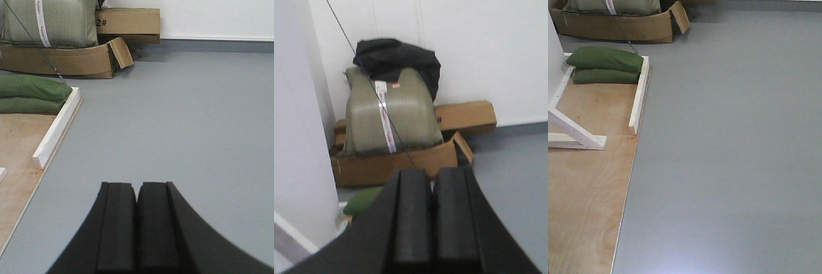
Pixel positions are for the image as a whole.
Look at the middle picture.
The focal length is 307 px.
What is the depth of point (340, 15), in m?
2.246
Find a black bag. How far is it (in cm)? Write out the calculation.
Position in the image: (398, 60)
Edges: (392, 82), (405, 43)
Size in the image = sqrt((405 - 392)^2 + (82 - 43)^2) = 41 px
True size: about 29.2 cm
Depth = focal length * true size / size in the image = 307 * 29.2 / 41 = 218.6 cm
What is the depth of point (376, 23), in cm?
226.8
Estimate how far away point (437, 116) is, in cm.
224.3
